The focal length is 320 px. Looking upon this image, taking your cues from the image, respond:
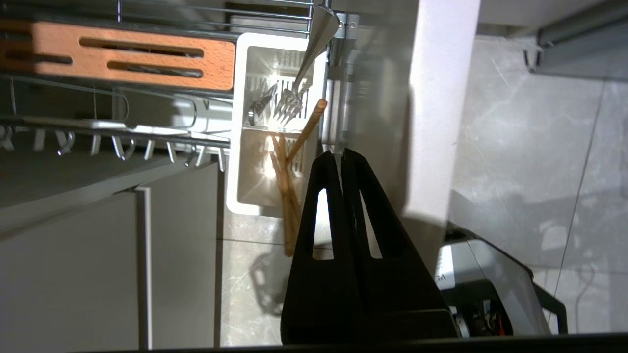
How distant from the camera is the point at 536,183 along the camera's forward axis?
0.886 meters

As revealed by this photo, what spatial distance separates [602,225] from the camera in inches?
35.81

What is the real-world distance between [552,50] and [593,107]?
22.9cm

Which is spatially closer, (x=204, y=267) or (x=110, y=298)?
(x=110, y=298)

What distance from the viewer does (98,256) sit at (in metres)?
0.379

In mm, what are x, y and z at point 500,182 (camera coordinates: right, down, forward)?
(537, 7, 891)

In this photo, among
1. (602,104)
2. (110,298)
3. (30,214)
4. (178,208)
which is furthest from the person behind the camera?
(602,104)

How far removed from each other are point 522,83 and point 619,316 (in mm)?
812

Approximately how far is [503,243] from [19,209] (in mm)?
1059

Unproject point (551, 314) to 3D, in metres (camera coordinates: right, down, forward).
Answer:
(0.544, 0.305, 0.705)

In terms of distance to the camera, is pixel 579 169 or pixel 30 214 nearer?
pixel 30 214

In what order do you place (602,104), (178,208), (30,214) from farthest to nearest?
(602,104), (178,208), (30,214)

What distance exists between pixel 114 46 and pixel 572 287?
1272 millimetres

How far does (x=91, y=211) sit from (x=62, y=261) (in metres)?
0.061

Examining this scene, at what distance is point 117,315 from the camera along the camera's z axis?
0.423m

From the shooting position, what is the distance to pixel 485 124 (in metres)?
0.858

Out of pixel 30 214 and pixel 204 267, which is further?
pixel 204 267

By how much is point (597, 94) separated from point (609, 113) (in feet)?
0.204

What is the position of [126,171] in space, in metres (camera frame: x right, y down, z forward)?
(-0.258, -0.011, 0.446)

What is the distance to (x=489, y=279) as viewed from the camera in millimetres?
668

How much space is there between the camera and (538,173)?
879 mm

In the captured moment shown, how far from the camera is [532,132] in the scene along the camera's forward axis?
856mm

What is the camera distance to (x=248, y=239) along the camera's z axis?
933 millimetres
